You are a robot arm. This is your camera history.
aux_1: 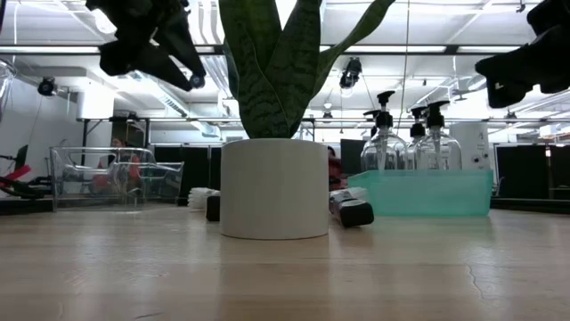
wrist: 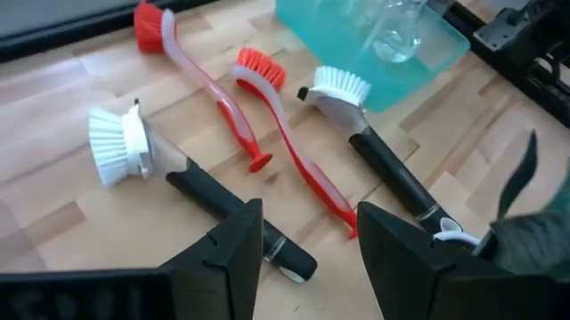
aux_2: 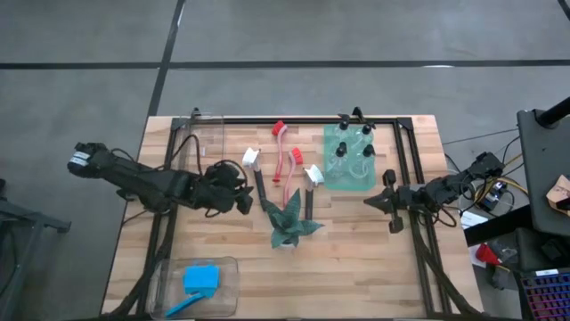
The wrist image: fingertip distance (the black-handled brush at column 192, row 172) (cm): 20.7
